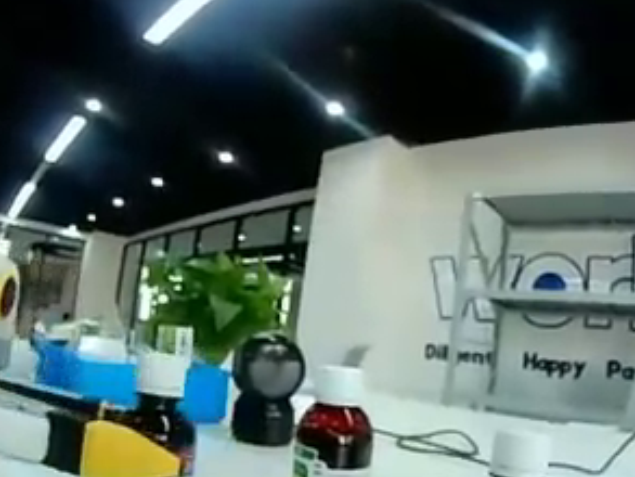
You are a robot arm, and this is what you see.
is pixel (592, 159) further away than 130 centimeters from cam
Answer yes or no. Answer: yes
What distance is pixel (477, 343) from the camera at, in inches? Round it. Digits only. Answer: 106
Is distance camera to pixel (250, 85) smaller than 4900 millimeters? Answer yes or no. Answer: yes
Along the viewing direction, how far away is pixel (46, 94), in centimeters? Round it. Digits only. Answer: 359
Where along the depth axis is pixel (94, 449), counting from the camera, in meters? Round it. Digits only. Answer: 0.17
